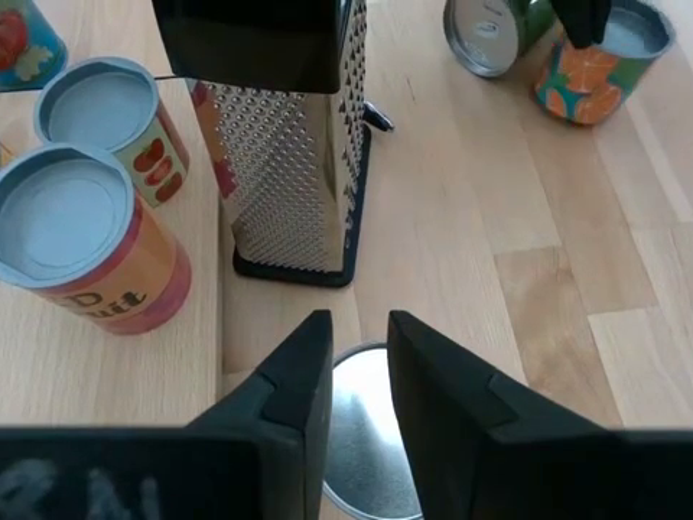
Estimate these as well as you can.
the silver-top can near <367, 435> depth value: 178 millimetres
